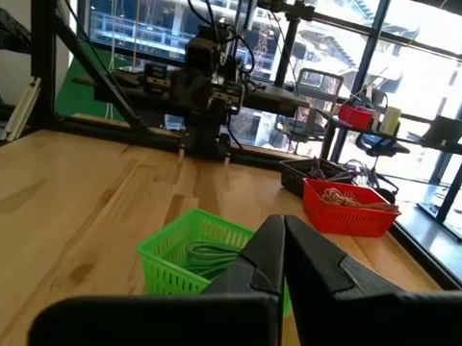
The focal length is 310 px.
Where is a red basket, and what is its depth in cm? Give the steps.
Position in the image: (335, 219)
Edges: (304, 203), (396, 217)
Size in the image = √((396 - 304)² + (217 - 203)²) = 93 px
Real size ≈ 15.9 cm
Distance = focal length × real size / size in the image = 310 × 15.9 / 93 = 53.0 cm
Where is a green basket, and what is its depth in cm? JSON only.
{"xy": [198, 226], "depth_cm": 38.0}
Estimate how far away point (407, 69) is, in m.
3.616
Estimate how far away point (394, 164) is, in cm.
390.1
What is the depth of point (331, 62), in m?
3.530
